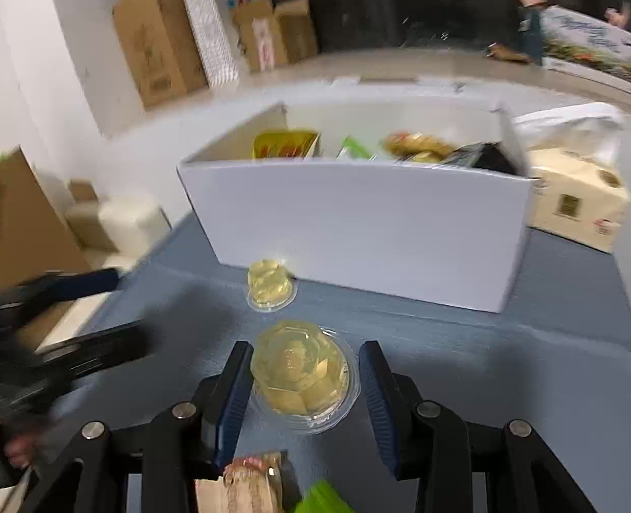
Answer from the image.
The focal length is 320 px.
[request] What's the depth of point column 219, row 385 in this frame? [m]
[reply] around 0.086 meters
[request] Quick one: depth of point column 210, row 322? [m]
[reply] around 0.276 meters
[request] how about point column 370, row 83, is it farther than 0.24 meters from the camera
[reply] yes
[request] Say the depth of point column 270, row 483. [m]
[reply] around 0.143 meters
[request] Can you tell me whether point column 446, row 480 or point column 171, row 151 is closer to the camera?
[reply] point column 446, row 480
